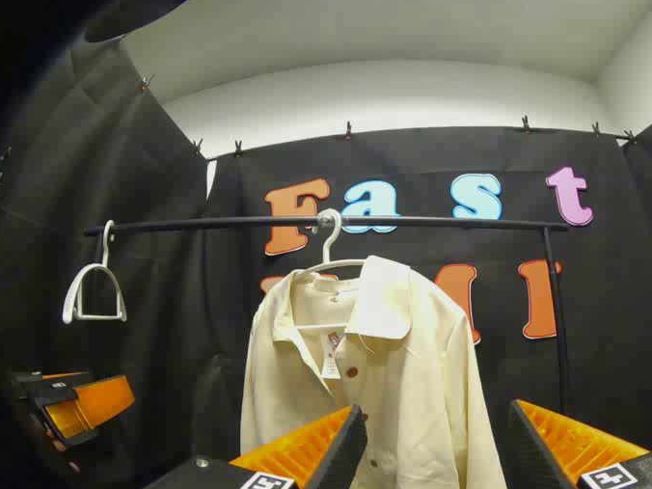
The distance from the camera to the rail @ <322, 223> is 54.3 cm.
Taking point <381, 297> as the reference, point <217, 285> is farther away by 85.1 cm.
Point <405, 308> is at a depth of 36.8 cm.
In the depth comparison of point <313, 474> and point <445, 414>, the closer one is point <313, 474>.
